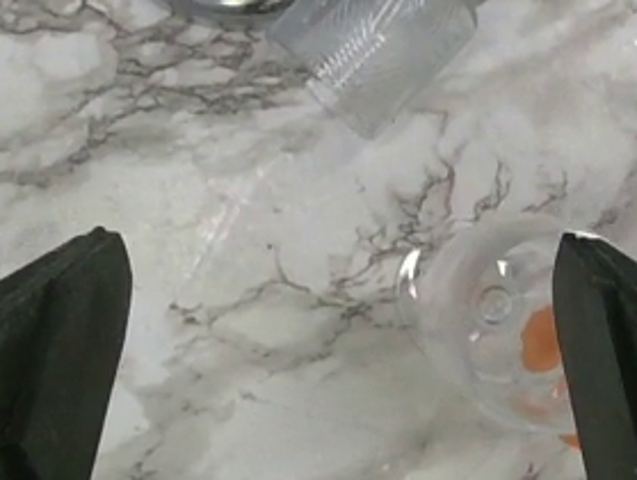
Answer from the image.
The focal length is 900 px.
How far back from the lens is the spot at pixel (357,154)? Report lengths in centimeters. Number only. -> 43.2
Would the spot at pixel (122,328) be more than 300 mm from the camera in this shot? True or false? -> false
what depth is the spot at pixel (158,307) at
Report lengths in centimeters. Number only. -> 43.4
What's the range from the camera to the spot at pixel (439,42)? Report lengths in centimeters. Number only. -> 38.9
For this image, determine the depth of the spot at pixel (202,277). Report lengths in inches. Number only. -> 17.1
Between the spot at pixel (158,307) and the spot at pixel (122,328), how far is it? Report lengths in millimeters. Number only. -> 285
